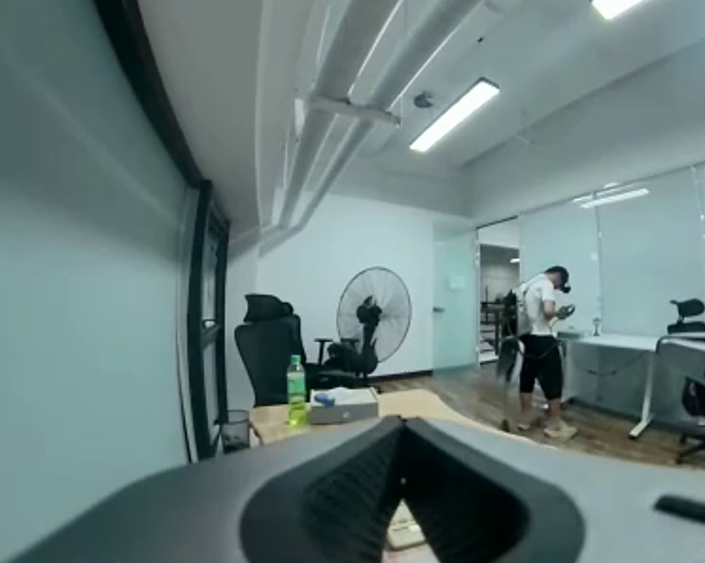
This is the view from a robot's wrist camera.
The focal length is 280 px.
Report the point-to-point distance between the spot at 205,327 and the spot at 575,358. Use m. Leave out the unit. 3.25
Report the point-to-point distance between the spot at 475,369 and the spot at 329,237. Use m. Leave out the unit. 2.76
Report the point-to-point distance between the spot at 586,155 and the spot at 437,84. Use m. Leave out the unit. 1.72
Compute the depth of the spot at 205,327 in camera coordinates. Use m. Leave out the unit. 1.81
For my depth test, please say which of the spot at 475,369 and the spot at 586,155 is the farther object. spot at 475,369
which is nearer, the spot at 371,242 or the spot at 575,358 spot at 575,358
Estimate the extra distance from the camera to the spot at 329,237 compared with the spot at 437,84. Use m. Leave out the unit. 1.11
